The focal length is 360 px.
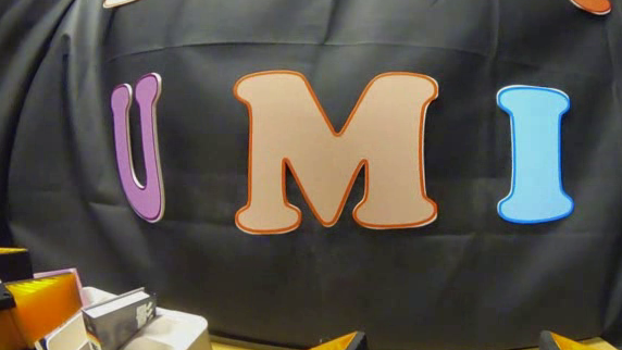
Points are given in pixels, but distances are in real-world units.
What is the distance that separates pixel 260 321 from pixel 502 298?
395mm

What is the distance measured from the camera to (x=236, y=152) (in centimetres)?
49.5

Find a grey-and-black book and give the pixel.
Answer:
(120, 319)

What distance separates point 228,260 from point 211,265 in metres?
0.037

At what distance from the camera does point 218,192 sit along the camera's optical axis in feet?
1.661

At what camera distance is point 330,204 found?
473 mm

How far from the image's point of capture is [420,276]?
0.464 m

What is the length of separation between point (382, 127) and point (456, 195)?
0.146 m

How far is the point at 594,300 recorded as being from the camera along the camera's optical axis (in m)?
0.406

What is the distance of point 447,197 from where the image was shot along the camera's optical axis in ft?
1.460

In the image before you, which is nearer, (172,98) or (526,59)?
(526,59)

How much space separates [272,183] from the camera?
0.485 metres

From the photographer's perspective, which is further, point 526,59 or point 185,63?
point 185,63

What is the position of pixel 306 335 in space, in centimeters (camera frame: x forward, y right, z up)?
(51.5, -3.0, -28.6)

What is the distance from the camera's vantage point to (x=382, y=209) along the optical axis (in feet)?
1.513

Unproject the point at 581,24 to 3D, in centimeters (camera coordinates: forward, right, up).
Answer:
(38.8, 40.2, 29.7)

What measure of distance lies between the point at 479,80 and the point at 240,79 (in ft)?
1.114
